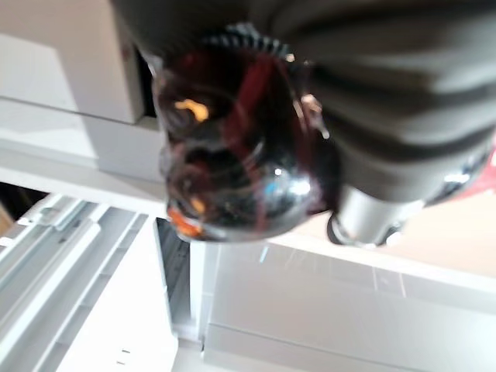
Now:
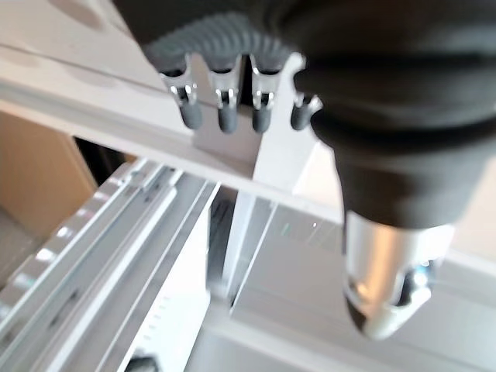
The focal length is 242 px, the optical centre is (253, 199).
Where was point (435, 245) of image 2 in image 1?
moved
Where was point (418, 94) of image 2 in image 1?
on the gripper
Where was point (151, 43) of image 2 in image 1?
on the gripper
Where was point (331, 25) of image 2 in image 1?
on the gripper
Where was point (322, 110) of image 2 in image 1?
on the gripper
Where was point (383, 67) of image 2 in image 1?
on the gripper
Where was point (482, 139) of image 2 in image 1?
on the gripper
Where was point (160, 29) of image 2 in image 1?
on the gripper
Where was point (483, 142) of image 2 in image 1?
on the gripper
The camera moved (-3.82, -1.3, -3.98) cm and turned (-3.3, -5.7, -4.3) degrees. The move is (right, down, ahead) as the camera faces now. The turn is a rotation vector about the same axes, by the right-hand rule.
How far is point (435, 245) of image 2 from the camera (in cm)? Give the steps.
Same point in image 1: it moved, so can't triangulate
Depth ≈ 6.2 cm
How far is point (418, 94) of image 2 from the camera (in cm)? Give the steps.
Same point in image 1: it moves with the camera, so can't triangulate
Depth ≈ 4.3 cm
